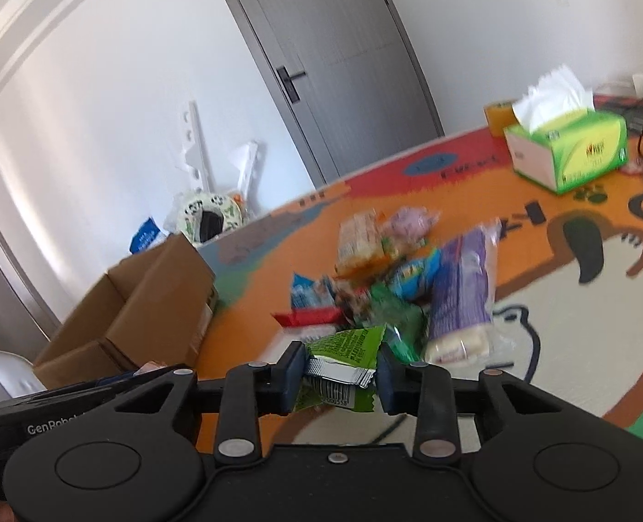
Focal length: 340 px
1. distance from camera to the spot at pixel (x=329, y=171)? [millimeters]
2002
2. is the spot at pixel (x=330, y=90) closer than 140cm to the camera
No
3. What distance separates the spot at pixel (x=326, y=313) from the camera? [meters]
0.251
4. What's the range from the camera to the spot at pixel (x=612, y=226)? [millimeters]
218
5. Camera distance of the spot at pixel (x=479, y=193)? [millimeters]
370
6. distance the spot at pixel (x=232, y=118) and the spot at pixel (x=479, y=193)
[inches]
69.6
